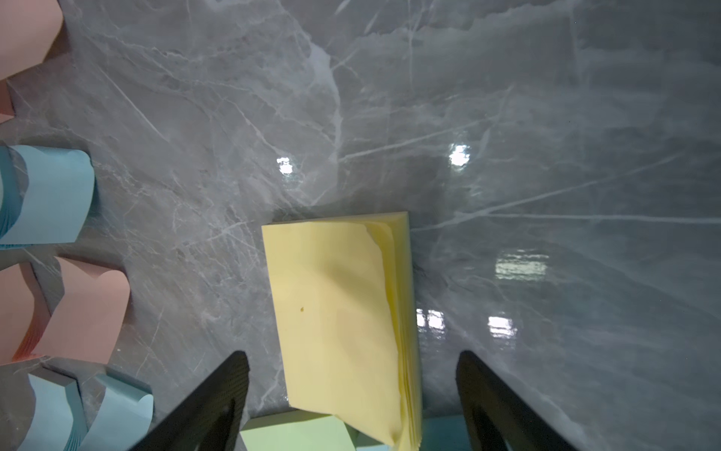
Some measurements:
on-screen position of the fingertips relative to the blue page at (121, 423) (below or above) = Above.
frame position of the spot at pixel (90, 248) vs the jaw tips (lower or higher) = Higher.
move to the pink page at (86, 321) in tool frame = Left 0.203 m, then down 0.062 m, then forward 0.075 m.
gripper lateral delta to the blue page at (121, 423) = Left 0.189 m.
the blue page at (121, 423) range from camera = 0.205 m.
